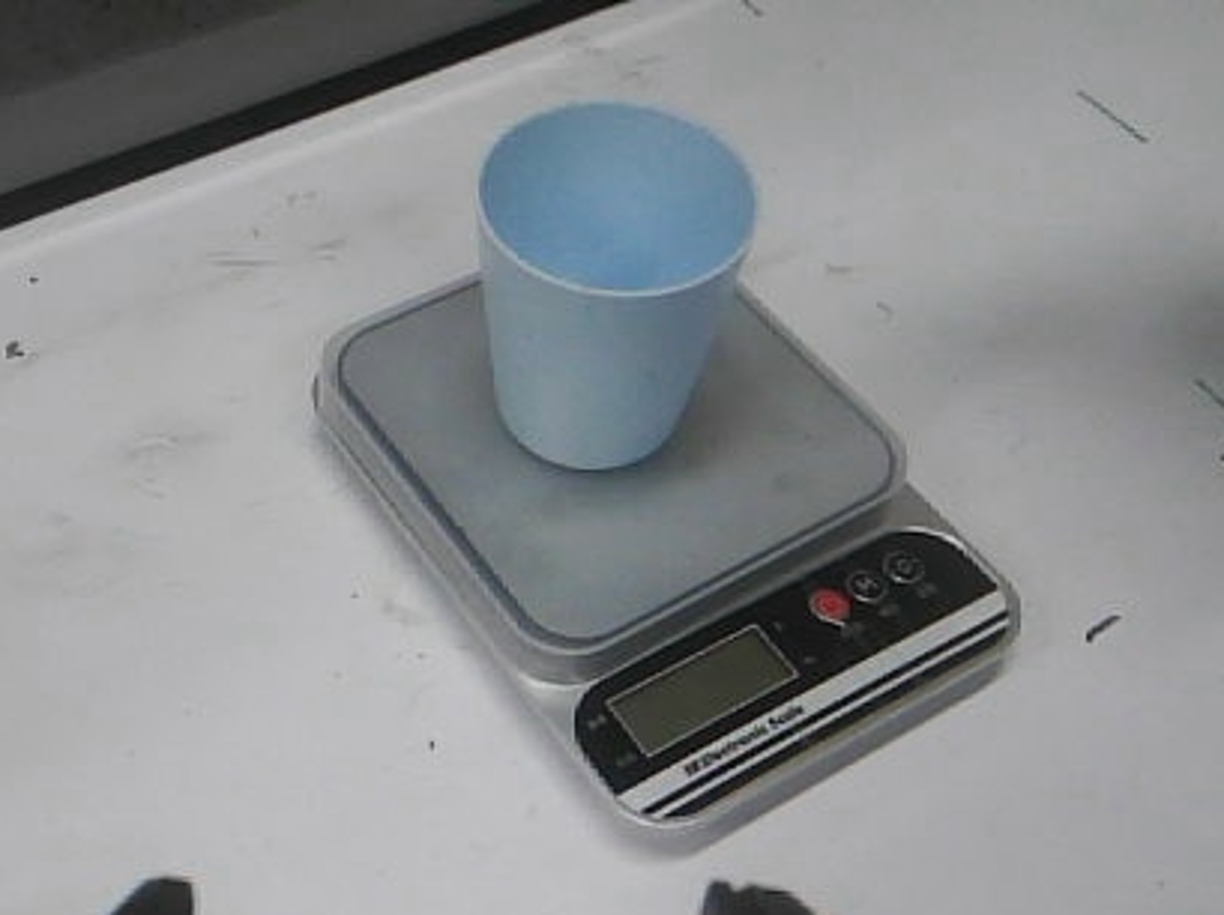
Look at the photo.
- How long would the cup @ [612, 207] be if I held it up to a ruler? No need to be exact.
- 10 cm
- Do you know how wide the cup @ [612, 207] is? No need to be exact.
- 7 cm
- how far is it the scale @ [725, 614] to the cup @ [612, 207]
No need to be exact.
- 12 cm
